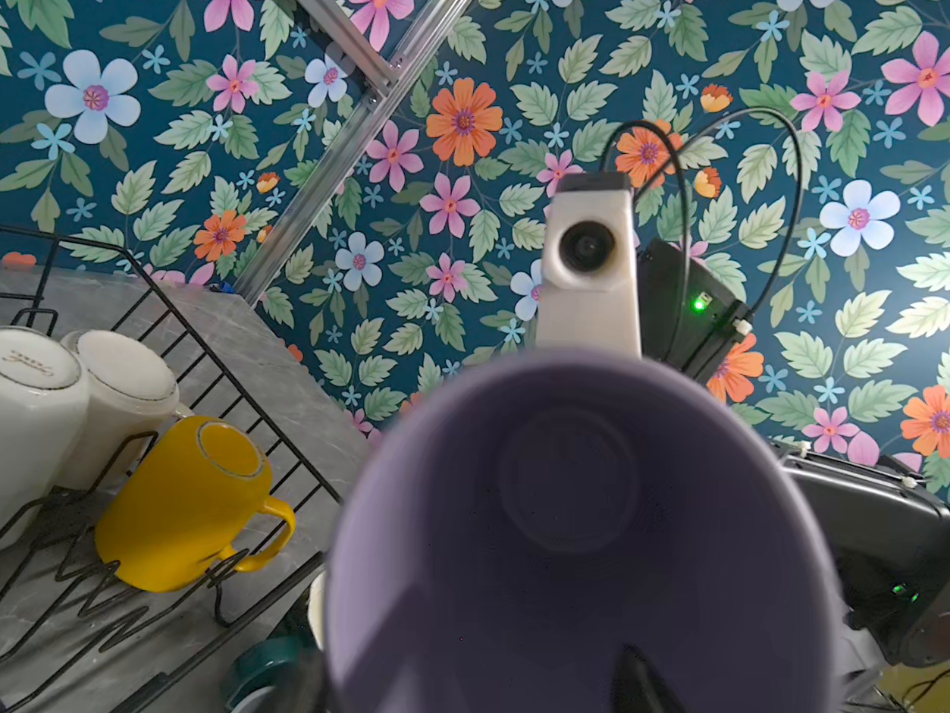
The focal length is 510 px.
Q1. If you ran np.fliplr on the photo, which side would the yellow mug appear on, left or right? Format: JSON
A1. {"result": "right"}

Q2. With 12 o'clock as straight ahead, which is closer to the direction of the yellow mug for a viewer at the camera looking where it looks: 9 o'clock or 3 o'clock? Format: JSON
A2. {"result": "9 o'clock"}

